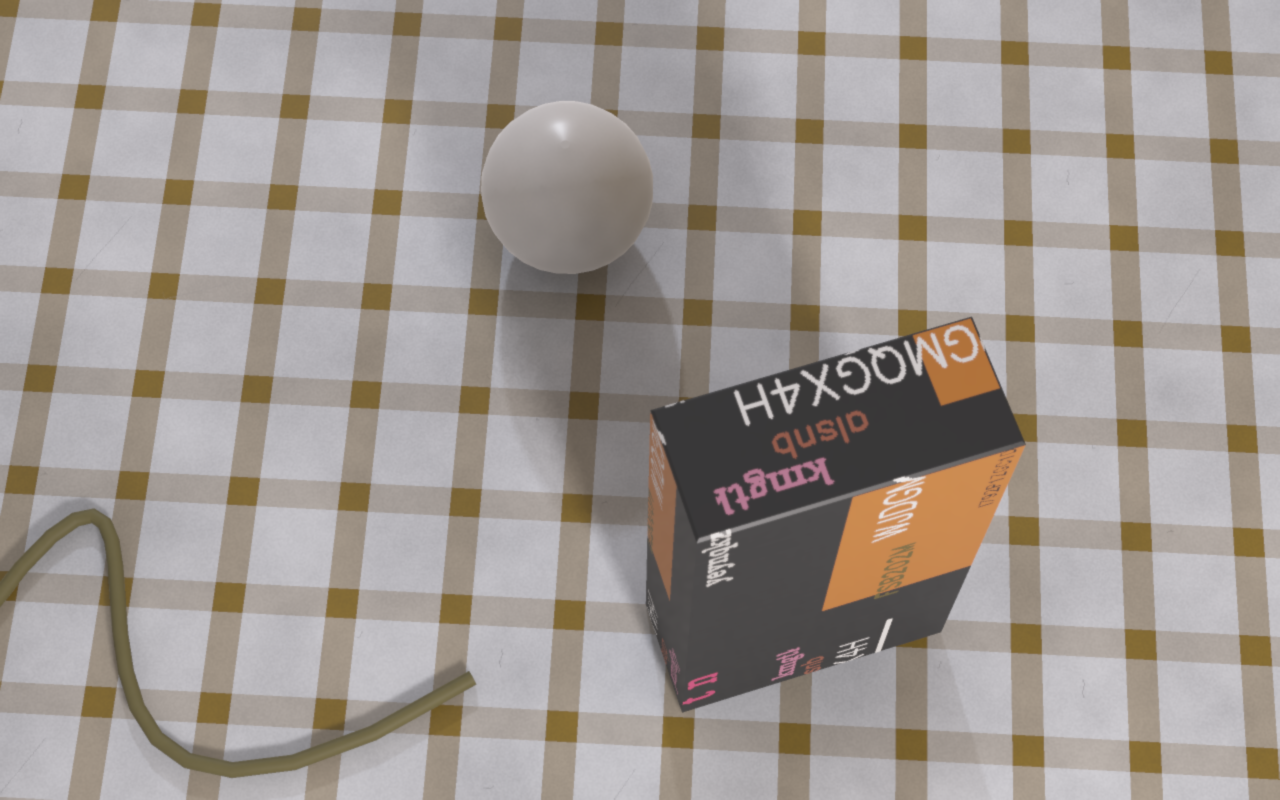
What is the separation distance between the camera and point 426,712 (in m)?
0.666

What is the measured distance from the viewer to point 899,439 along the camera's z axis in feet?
1.750

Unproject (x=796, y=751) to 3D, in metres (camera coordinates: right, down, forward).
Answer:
(0.048, 0.108, 0.664)

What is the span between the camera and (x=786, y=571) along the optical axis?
22.33 inches

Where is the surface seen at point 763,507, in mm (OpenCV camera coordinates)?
(30, 26, 526)

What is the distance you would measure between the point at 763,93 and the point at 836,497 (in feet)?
0.868

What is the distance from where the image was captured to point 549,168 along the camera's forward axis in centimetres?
68.1

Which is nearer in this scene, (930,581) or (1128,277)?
(930,581)

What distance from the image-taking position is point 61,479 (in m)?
0.698

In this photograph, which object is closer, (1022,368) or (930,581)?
(930,581)

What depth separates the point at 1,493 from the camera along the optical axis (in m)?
0.696

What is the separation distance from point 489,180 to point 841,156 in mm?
130

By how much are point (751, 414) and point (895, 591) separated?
10.7 cm

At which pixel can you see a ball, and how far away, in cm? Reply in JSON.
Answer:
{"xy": [567, 187], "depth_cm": 68.1}

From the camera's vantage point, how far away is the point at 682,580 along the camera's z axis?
57.1cm

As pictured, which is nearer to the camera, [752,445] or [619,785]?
[752,445]

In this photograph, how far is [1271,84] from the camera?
0.759 metres

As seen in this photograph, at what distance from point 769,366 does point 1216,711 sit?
0.590ft
